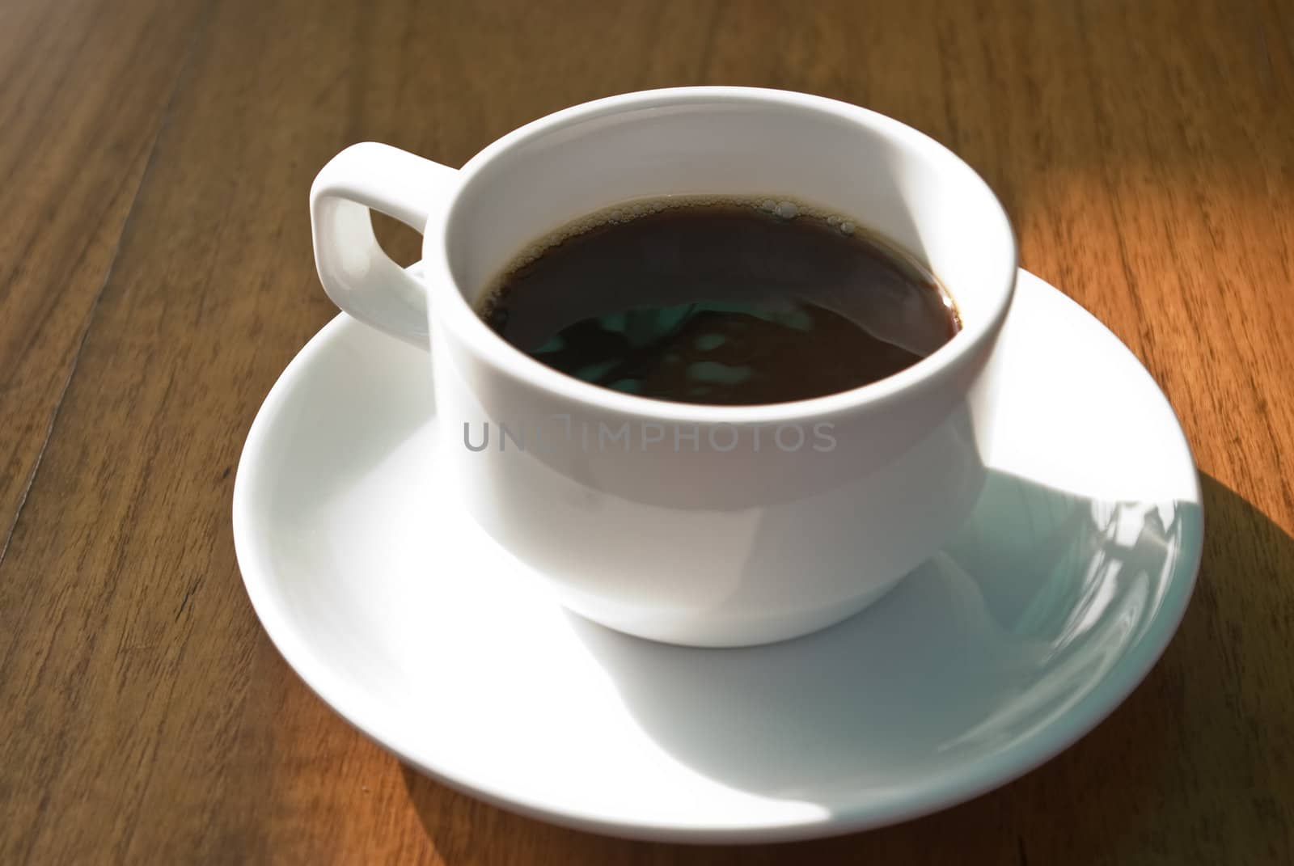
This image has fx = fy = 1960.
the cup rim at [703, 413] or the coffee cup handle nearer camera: The cup rim.
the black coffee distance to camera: 32.4 cm.
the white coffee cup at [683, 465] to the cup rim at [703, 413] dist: 0.8 cm.
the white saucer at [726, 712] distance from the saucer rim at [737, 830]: 2.9 cm.
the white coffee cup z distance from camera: 25.9 cm.
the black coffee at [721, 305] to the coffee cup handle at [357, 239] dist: 6.0 cm.
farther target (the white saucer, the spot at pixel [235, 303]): The spot at pixel [235, 303].
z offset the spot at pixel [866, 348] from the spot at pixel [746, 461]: 5.0 cm.
